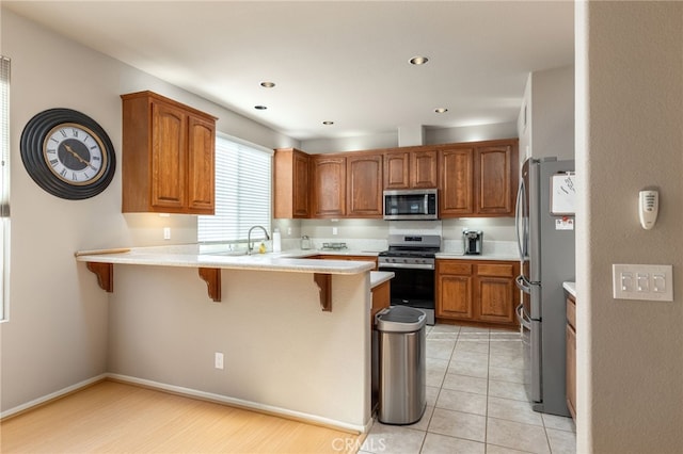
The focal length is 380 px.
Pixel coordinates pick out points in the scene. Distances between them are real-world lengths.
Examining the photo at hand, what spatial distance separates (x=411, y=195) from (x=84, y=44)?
152 inches

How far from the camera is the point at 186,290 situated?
286 centimetres

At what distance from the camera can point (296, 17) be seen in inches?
102

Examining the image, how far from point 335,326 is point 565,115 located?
2.84m

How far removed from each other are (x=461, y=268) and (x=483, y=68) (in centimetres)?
235

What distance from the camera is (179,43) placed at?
293 centimetres

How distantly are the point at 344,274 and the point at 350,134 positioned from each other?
4.10 metres

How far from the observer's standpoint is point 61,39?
2.84 metres

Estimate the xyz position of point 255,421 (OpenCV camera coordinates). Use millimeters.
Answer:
(-557, 1262, 2482)

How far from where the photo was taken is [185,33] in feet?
9.16

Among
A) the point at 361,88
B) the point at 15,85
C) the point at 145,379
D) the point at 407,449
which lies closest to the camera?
the point at 407,449

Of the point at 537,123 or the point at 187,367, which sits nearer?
the point at 187,367

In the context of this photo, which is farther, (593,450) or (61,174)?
(61,174)

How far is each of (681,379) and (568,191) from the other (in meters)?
1.50

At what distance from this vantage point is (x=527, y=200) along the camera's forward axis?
274 centimetres

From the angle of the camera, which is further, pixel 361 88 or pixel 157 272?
pixel 361 88

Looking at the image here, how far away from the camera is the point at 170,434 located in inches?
91.7

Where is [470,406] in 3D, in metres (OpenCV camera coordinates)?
(0.90, 1.26, 2.69)

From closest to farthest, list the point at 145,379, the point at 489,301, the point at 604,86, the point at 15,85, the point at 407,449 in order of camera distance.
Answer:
the point at 604,86, the point at 407,449, the point at 15,85, the point at 145,379, the point at 489,301

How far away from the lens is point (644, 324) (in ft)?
4.18

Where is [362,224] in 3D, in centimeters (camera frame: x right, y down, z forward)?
(33, -4, 602)

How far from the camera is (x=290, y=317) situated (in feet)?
8.30

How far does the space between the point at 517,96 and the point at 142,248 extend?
4.08m
